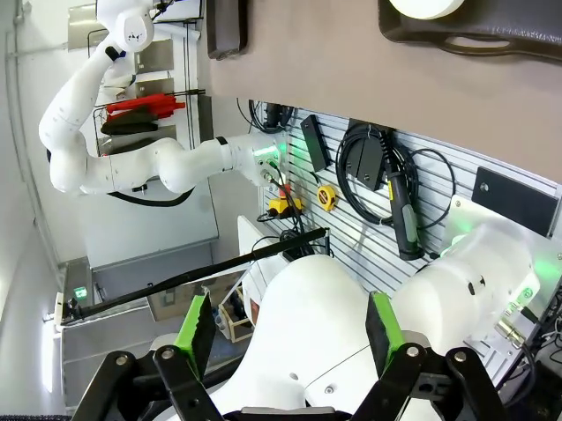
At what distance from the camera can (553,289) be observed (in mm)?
352

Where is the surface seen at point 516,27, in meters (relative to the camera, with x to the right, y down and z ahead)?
(0.249, -0.197, 0.230)

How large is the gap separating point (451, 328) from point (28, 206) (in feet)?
15.12

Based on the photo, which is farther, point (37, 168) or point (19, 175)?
point (37, 168)

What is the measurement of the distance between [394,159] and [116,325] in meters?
3.66

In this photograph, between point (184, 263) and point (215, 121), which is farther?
point (184, 263)

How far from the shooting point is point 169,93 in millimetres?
3787

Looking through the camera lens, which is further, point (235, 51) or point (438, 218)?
point (235, 51)

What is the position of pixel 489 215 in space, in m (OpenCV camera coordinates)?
(0.346, 0.006, 0.453)

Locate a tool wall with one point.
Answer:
(379, 185)

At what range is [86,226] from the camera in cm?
379.7

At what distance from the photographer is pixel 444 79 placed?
344 mm

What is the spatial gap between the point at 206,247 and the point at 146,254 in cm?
90.1

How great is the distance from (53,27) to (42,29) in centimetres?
15.4

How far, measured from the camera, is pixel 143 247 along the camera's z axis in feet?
14.04

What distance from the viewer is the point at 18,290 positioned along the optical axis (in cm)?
255.4

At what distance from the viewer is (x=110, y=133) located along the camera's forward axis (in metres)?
3.49

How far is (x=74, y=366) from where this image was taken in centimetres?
271.0
